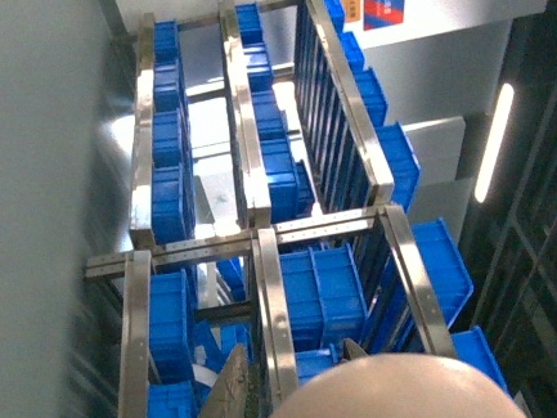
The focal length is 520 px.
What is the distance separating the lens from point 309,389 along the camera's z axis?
88 mm

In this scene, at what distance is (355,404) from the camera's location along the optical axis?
0.082 meters

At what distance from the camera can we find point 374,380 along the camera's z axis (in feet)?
0.280

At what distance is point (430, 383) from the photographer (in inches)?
3.26

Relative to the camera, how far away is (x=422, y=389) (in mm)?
82

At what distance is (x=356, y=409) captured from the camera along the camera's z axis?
0.266 feet
